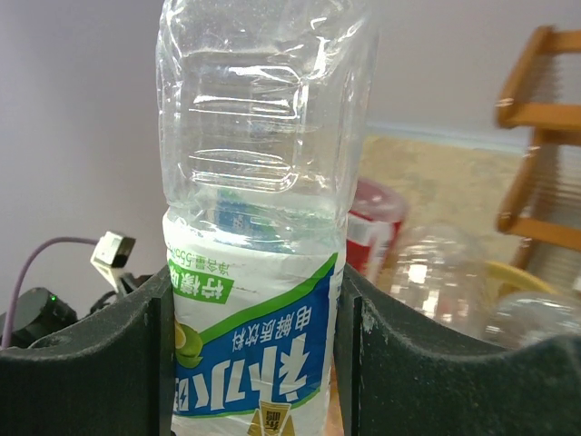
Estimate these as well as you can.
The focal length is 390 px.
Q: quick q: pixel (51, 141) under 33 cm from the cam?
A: no
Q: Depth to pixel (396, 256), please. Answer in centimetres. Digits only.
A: 27.5
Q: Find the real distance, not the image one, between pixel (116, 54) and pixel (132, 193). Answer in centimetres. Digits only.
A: 27.5
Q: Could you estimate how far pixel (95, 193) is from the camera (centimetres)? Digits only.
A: 75.8
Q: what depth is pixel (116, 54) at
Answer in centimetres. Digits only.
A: 72.4
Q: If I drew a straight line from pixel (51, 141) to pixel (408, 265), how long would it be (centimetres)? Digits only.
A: 67.9
